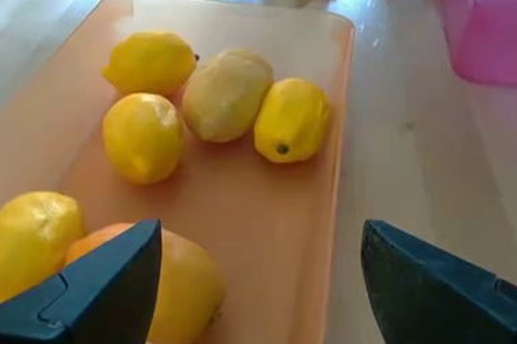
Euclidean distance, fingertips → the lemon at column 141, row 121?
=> ~174 millimetres
